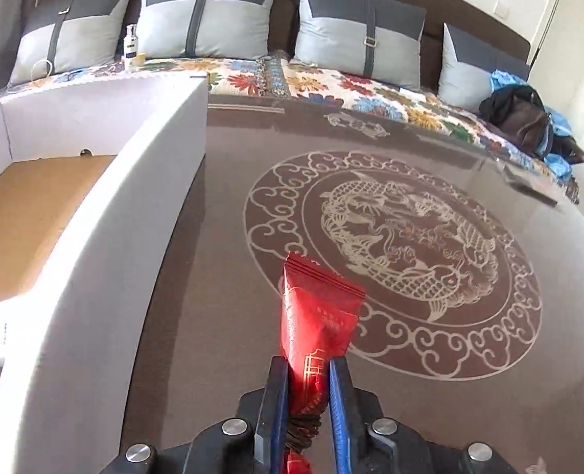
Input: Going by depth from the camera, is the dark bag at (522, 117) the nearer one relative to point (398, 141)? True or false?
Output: False
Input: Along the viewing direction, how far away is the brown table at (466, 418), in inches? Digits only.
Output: 6.9
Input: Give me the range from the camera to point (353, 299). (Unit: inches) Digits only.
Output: 5.6
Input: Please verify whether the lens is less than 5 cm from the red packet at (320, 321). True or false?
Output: False
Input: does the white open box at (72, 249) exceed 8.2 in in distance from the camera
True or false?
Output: False
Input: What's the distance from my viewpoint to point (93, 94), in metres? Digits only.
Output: 0.272
